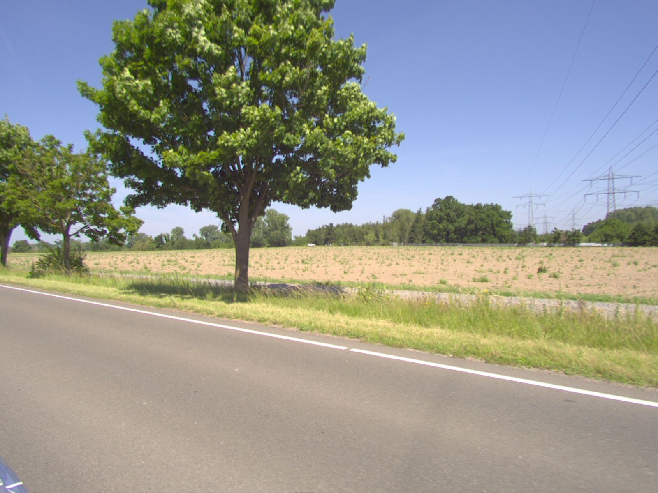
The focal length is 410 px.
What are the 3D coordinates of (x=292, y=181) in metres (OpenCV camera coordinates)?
(-0.95, -1.63, 10.59)

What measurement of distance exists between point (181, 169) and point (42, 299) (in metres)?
6.22

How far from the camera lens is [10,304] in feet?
38.6

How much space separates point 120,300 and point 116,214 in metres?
15.5

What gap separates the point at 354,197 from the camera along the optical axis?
51.3 ft

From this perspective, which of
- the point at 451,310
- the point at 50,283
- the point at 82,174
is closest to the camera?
the point at 451,310

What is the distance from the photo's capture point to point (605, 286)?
18596mm

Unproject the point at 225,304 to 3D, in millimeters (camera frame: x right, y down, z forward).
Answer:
(-2852, 1550, 11218)

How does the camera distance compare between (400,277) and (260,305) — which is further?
(400,277)

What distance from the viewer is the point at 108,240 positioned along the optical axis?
83.9ft

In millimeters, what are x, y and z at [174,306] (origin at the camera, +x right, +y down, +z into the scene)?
(-4192, 1574, 10911)

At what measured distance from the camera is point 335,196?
1502 cm

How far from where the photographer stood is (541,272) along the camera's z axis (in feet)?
89.7

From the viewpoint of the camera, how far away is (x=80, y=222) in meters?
23.3

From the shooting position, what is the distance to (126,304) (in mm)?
11744

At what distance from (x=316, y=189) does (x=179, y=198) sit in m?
6.01

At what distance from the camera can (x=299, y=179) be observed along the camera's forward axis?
1035 centimetres

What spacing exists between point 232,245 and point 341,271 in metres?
21.2

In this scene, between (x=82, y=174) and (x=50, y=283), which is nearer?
(x=50, y=283)

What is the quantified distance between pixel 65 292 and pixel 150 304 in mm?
6939

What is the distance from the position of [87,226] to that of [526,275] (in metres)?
26.1

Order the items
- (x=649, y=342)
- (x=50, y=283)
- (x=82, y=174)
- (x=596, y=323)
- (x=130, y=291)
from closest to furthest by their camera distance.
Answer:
(x=649, y=342), (x=596, y=323), (x=130, y=291), (x=50, y=283), (x=82, y=174)

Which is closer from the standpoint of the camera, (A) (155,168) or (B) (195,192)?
(A) (155,168)
